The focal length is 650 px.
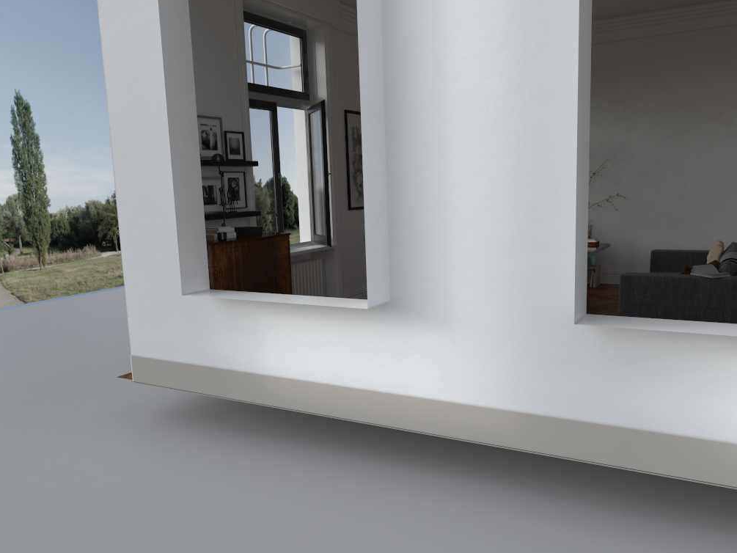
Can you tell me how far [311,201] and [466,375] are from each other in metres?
4.93

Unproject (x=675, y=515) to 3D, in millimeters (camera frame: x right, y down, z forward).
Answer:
(1876, 1457, 3942)

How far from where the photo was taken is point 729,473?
3.46 metres

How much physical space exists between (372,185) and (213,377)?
2249 mm

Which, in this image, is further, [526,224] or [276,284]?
[276,284]

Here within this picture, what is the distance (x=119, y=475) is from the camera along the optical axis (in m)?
4.78

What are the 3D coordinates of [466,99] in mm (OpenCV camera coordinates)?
(584, -1059, 3916)

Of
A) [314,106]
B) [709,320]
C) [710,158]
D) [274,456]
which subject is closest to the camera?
[274,456]

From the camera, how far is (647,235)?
9892 mm

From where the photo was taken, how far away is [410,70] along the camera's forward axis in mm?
4073

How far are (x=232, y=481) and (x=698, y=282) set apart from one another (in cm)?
482

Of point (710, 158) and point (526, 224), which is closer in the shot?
point (526, 224)

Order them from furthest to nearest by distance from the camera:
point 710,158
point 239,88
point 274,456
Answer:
point 710,158 → point 239,88 → point 274,456

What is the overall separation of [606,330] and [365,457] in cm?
215

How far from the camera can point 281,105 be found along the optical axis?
314 inches

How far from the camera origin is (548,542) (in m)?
3.69

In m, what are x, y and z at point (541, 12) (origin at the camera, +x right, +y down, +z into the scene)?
(0.96, -1.46, 3.63)

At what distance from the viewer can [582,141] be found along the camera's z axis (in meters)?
3.45

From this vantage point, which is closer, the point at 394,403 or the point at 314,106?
the point at 394,403

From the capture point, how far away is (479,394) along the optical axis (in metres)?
4.13

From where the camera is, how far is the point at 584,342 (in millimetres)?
3754

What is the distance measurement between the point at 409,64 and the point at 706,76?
7.02 meters

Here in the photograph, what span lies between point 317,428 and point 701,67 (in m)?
7.62
